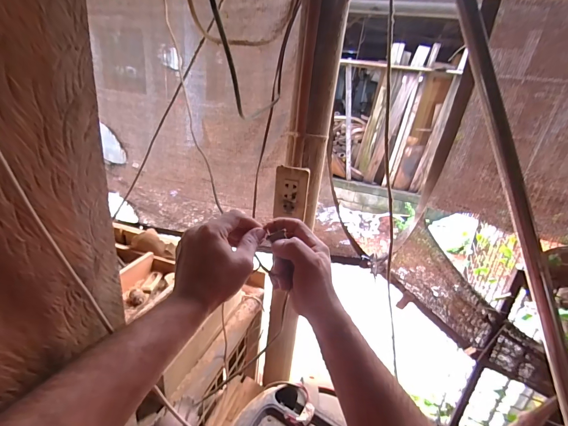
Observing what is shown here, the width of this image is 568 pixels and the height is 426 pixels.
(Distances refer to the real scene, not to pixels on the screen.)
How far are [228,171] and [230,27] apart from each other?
56.2cm

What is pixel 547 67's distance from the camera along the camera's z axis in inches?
25.93

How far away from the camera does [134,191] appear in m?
1.519

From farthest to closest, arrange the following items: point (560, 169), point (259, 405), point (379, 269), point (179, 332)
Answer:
point (379, 269)
point (560, 169)
point (259, 405)
point (179, 332)

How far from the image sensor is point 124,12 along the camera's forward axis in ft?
3.921

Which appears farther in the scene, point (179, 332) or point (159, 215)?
point (159, 215)

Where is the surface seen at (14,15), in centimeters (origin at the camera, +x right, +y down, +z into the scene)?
(-15.5, -11.3, 17.1)

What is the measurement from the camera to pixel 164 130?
137.6 cm

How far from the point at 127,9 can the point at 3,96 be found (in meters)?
1.338

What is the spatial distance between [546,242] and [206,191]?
49.15 inches

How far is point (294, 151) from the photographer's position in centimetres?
60.9

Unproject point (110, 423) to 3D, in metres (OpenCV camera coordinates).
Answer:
(-0.129, 0.156, 0.221)

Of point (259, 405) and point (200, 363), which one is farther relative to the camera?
point (200, 363)

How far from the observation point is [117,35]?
1.254m

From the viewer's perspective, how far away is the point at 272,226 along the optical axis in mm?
393

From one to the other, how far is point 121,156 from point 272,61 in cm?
90.3

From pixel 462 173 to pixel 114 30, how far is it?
1.437m

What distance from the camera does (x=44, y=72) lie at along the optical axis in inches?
7.57

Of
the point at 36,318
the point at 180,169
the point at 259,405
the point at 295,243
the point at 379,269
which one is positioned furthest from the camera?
the point at 180,169

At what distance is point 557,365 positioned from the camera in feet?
1.354

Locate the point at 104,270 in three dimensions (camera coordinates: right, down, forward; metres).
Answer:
(-0.166, 0.053, 0.276)

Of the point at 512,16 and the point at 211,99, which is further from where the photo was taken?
the point at 211,99

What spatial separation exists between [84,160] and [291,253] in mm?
225
